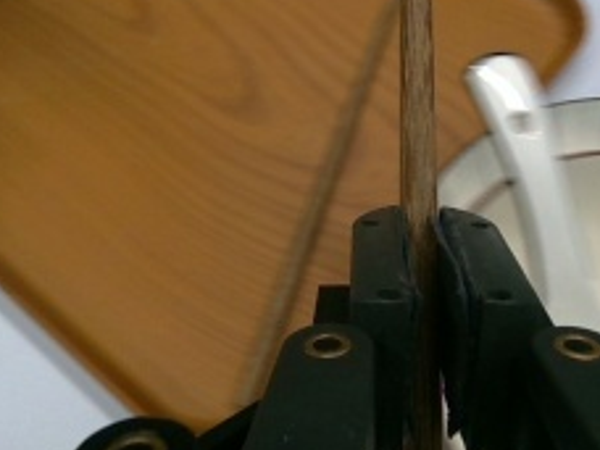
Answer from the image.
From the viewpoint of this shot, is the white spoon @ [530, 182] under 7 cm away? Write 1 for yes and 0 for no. 0
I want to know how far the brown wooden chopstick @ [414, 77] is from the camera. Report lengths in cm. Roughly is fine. In camera coordinates, the brown wooden chopstick @ [414, 77] has a depth of 10 cm.
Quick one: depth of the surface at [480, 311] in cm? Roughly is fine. The surface at [480, 311] has a depth from the camera of 7 cm.
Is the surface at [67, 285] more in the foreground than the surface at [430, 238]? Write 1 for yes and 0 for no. 0
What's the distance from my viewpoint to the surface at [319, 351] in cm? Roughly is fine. The surface at [319, 351] lies at roughly 7 cm from the camera.
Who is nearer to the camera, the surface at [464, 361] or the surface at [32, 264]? Of the two, the surface at [464, 361] and the surface at [32, 264], the one nearest the camera is the surface at [464, 361].
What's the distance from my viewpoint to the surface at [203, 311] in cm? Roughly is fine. Looking through the camera, the surface at [203, 311] is about 22 cm away.
